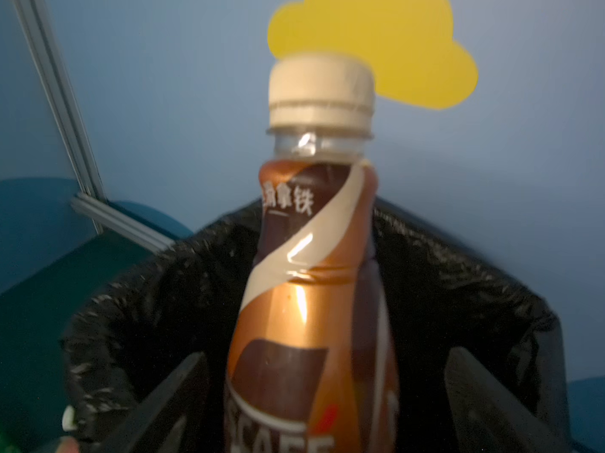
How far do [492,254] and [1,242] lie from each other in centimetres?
88.8

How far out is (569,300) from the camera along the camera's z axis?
0.35 meters

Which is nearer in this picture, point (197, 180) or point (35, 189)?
point (197, 180)

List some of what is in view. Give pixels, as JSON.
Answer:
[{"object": "bottle", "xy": [314, 322]}]

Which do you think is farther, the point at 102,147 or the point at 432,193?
the point at 102,147

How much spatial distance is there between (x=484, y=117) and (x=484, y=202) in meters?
0.10

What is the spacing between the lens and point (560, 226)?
313 millimetres

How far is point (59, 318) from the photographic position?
62.5cm

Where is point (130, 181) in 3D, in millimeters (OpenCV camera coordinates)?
(-385, -99, 667)

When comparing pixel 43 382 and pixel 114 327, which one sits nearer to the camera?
pixel 114 327

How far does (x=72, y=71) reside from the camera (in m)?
0.56

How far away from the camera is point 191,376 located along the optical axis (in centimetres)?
9.2

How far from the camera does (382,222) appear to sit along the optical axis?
347 millimetres

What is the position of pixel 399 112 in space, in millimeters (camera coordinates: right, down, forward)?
(116, -127, 327)

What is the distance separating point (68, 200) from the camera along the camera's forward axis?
68.7 centimetres

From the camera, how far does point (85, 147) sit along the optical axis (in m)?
0.66

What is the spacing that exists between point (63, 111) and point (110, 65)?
0.19 m

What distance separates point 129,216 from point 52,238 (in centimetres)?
15.4
